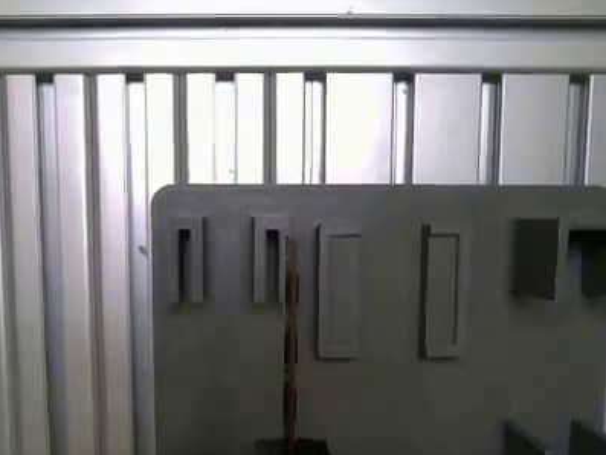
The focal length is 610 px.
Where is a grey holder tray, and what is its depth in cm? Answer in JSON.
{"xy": [455, 306], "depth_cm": 26.1}
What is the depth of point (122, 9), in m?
0.261
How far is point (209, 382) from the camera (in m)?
0.272
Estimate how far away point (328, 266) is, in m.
0.259
